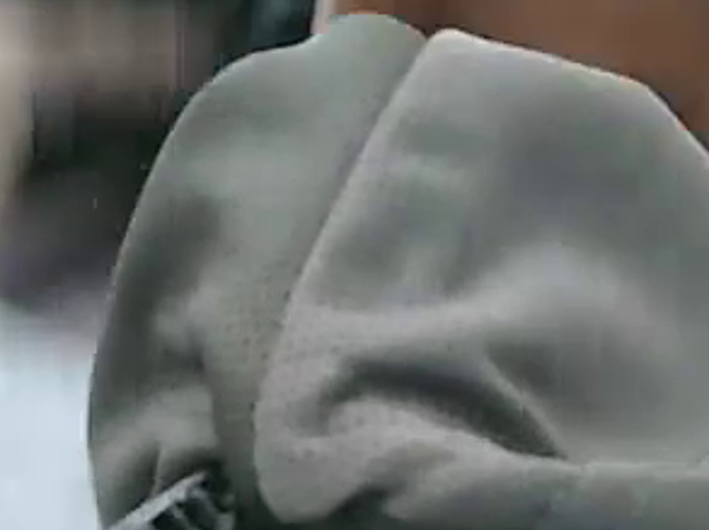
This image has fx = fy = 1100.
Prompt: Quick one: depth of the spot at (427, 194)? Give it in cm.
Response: 12.1

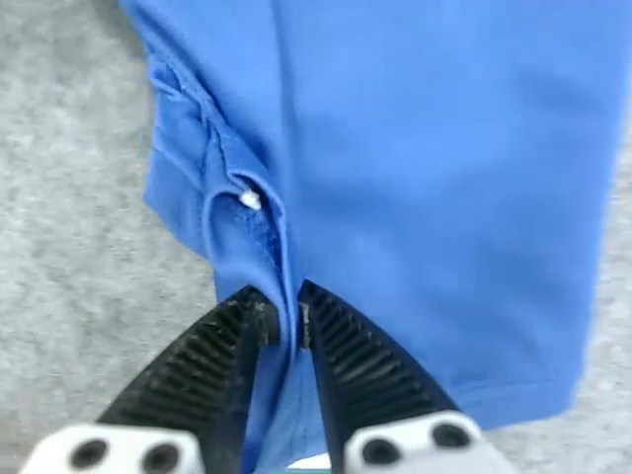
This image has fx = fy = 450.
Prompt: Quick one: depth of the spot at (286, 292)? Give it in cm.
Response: 13.0

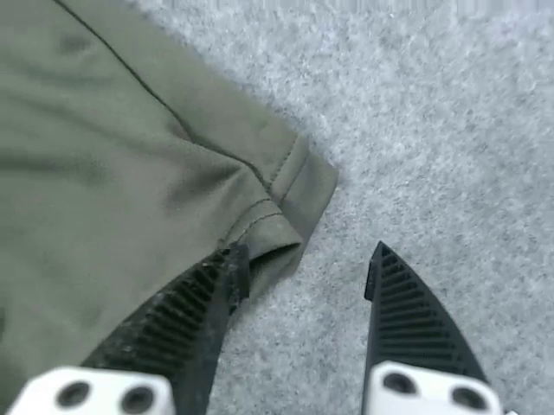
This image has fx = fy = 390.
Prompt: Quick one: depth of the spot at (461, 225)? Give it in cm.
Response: 18.2

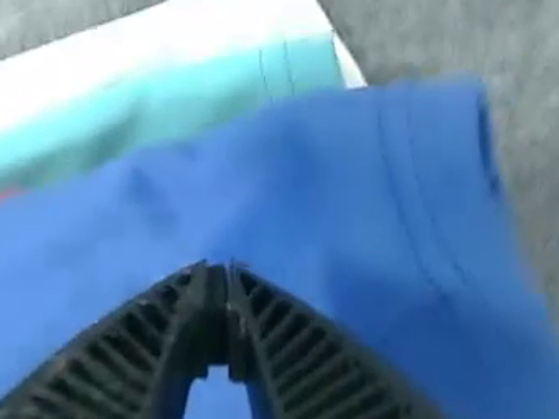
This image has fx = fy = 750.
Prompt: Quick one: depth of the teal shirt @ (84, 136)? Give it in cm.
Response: 21.1

